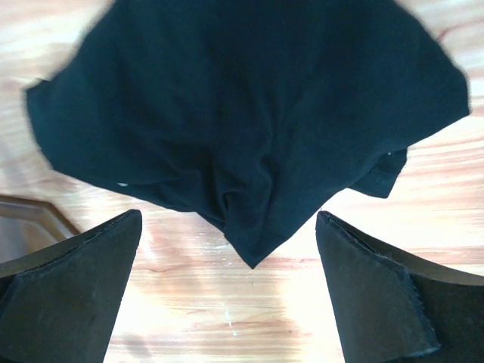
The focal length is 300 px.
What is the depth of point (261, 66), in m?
0.170
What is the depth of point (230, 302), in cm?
31.6
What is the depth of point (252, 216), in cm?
21.2
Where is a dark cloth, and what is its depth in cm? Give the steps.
Location: (236, 113)
Edges: (34, 133), (432, 133)
Span in pixels = 432 - 34 = 398 px
Real span: about 24.5 cm
Distance = focal length * real span / span in pixels = 300 * 24.5 / 398 = 18.5 cm
